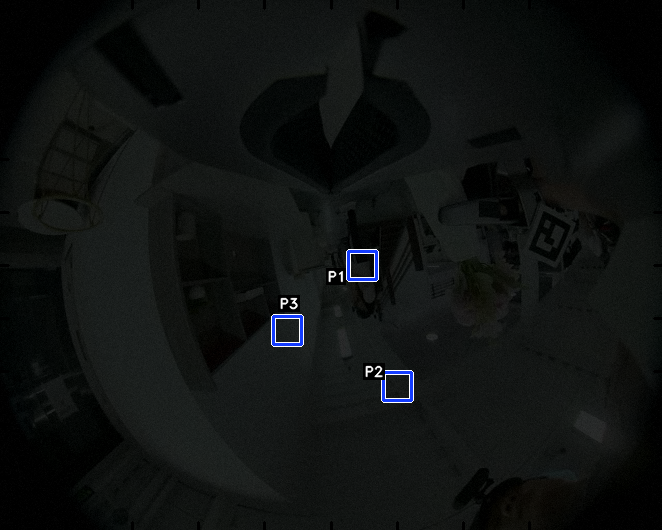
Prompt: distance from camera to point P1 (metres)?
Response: 1.96

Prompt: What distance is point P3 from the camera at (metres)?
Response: 1.56

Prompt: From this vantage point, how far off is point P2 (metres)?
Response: 1.74

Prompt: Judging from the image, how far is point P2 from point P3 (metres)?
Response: 1.68

